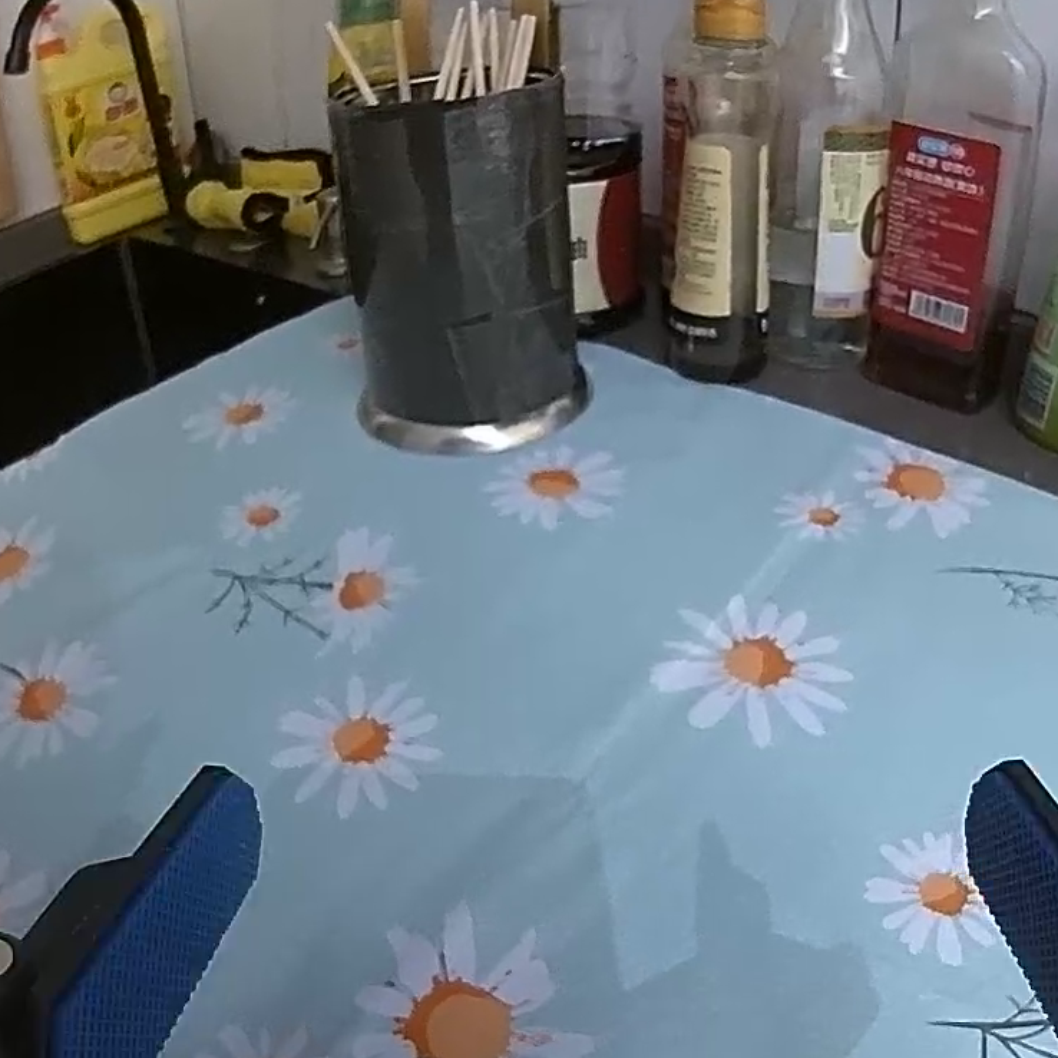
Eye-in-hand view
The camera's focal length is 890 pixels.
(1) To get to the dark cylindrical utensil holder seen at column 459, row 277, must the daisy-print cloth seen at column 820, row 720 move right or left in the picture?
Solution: Left
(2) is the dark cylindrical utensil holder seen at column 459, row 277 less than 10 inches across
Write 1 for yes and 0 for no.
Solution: 1
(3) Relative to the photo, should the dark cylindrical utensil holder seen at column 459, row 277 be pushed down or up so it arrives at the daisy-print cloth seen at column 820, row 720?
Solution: Down
